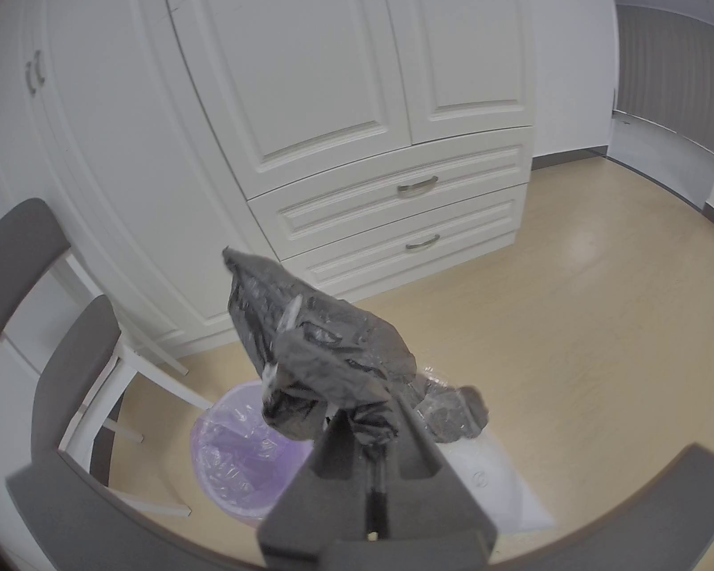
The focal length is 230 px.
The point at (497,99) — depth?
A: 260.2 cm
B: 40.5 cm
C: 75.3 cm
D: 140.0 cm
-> B
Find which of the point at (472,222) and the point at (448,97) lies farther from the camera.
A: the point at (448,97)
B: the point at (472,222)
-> B
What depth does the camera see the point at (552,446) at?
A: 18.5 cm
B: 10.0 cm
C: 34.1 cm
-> C
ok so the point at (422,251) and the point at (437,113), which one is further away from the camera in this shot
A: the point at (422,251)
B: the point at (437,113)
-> A
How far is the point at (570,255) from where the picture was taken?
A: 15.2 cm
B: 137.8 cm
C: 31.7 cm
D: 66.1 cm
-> D
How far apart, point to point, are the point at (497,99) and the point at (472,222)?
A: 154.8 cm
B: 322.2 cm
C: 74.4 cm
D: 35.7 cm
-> D
